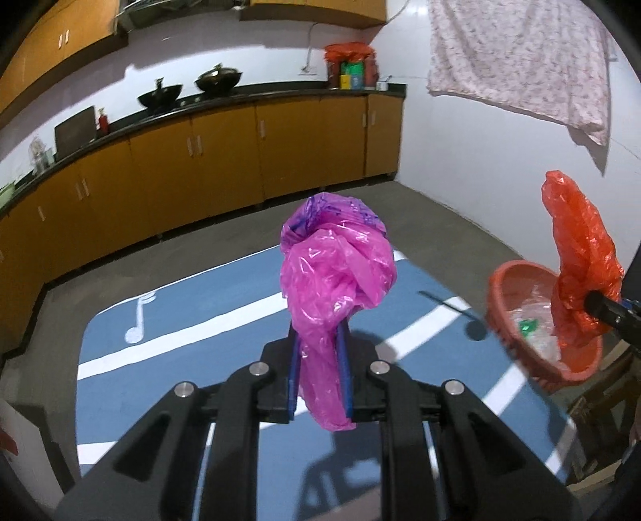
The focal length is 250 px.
1. Depth reading at the spot at pixel (140, 267) in centimetres? Roughly is fine.
116
2. Quick check: how far is the spot at pixel (363, 281) from the spot at pixel (465, 340) in centimetres? Roughly is fine.
22
3. For the spot at pixel (465, 340) and the spot at pixel (203, 241), which is farther from the camera?
spot at pixel (203, 241)
4. Depth estimate for the spot at pixel (329, 384), please. Use centimetres. Roughly is fine.
10
5. Quick one: depth of the spot at pixel (167, 151) in centimetres? Roughly is fine.
107
6. What's the range from the camera to the spot at pixel (363, 281) in centimetres? Roughly is fine.
12
7. Using depth, how far is the spot at pixel (329, 384) from the spot at pixel (167, 151) in centimetres? Roughly is fine.
144
8. Between the spot at pixel (140, 267) and the spot at pixel (212, 151), what's the distance in centimetres? Roughly is fine.
79
